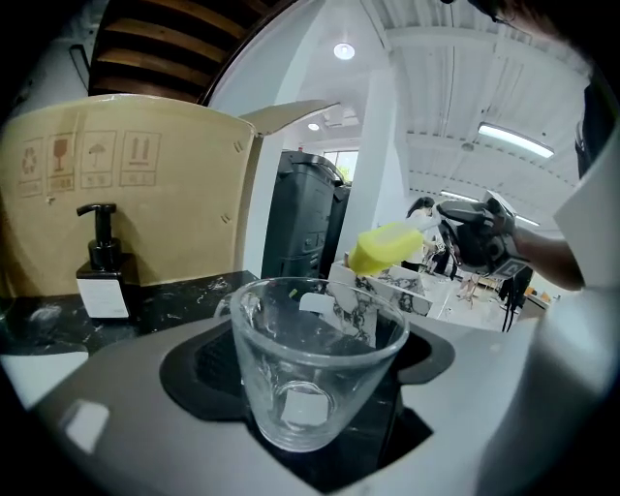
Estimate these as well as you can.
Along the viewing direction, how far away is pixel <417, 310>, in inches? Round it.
Around 18 in.
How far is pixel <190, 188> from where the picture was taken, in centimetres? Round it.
Around 17 cm.
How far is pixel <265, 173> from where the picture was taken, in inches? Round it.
Around 20 in.
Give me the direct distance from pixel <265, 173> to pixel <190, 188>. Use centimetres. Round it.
Around 38 cm.
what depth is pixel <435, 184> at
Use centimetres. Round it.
Around 346 cm.
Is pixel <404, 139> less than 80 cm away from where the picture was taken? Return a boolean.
False
